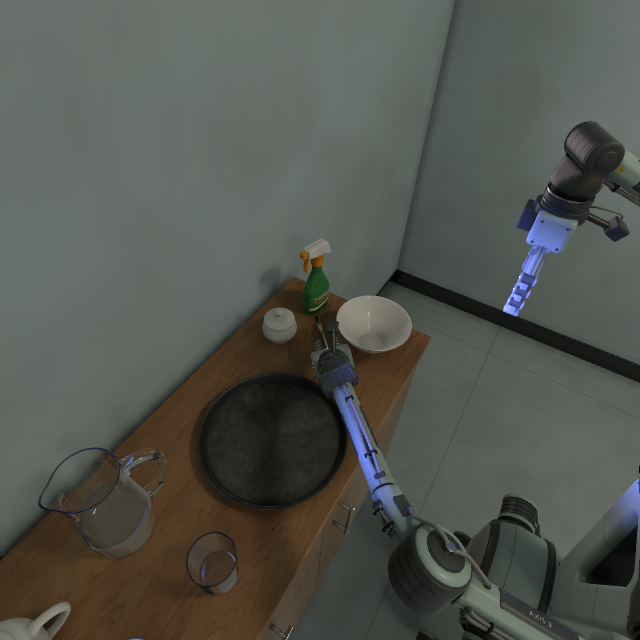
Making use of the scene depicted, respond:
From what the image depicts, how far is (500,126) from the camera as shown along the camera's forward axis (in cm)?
173.1

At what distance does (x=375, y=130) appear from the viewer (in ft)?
4.64

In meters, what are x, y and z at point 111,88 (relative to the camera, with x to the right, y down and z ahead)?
(-0.289, -0.321, 0.584)

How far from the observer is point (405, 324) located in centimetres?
106.9

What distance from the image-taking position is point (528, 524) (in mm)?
1093

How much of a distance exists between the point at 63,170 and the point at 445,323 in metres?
2.05

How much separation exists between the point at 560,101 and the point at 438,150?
50.2 centimetres

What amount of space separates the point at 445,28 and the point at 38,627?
2029 mm

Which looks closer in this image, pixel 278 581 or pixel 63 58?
pixel 63 58

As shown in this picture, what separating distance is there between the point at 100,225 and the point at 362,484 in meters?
1.00

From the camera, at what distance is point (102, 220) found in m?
0.66

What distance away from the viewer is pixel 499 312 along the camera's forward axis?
227.1cm

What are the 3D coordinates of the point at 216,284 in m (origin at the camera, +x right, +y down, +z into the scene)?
(-0.242, -0.083, 0.986)

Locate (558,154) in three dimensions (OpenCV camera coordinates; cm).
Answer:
(95.2, -66.1, 168.3)

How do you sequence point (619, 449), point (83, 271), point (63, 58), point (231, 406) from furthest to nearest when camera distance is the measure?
point (619, 449), point (231, 406), point (83, 271), point (63, 58)

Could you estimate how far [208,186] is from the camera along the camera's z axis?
2.721ft

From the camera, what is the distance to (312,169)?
115.5 cm

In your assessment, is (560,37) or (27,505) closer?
(27,505)

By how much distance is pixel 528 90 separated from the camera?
5.267ft

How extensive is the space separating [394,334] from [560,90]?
1.22 metres

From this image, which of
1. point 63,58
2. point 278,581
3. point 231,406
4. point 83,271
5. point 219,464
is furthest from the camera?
point 231,406

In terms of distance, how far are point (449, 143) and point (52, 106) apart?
1.71 meters

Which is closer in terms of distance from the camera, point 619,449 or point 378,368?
point 378,368
